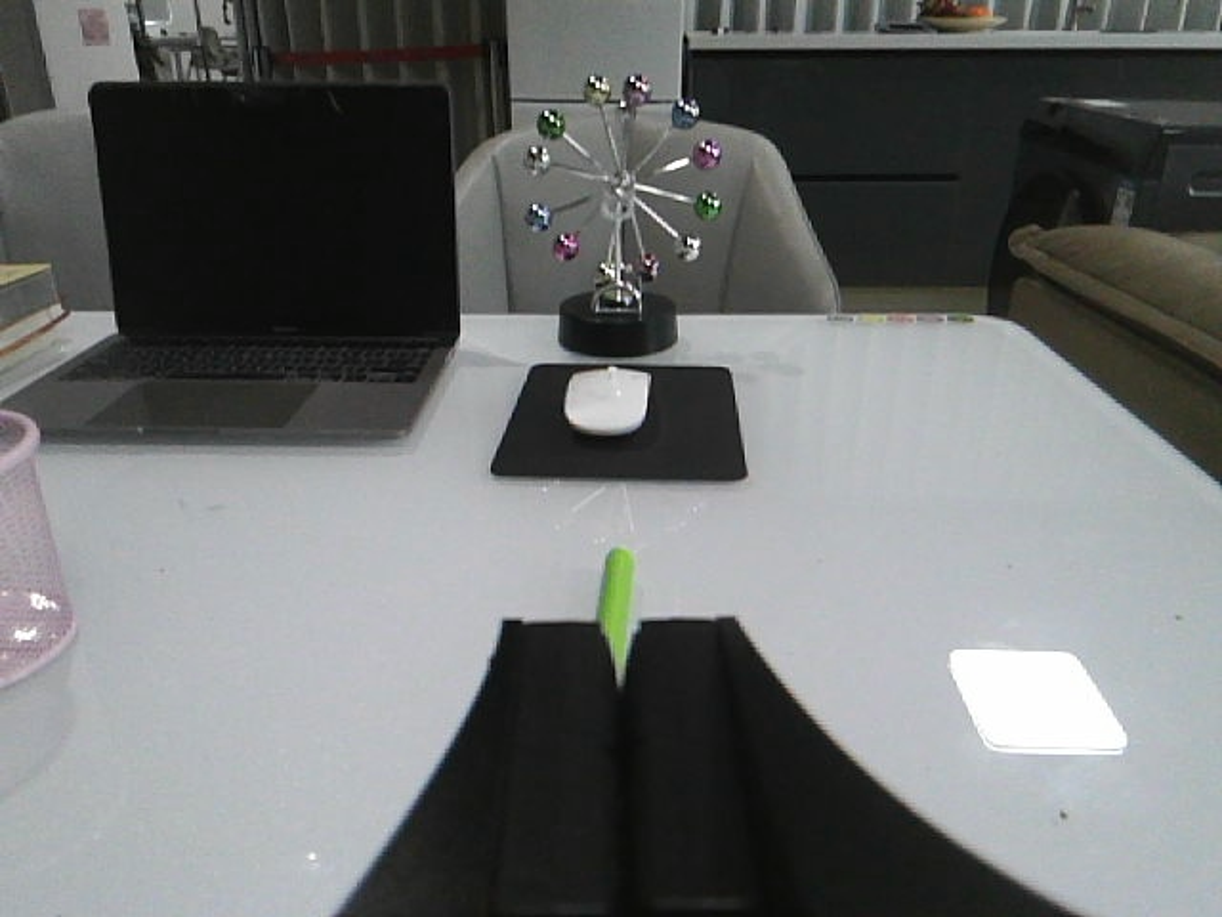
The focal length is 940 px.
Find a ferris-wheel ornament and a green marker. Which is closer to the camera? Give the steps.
Ferris-wheel ornament: pixel (617, 319), depth ≈ 79.3 cm
Green marker: pixel (617, 572), depth ≈ 46.1 cm
Compare the depths: 46.1 < 79.3
Answer: green marker
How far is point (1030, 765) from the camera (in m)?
0.365
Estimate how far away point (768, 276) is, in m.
0.985
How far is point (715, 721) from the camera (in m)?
0.099
